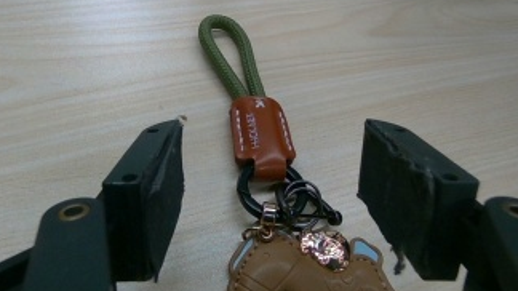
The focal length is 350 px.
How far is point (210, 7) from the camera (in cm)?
21.5
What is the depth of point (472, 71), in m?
0.210
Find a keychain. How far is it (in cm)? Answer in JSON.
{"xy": [299, 269], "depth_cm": 11.3}
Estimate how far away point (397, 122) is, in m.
0.174
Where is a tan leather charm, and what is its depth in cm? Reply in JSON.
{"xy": [262, 139], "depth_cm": 13.9}
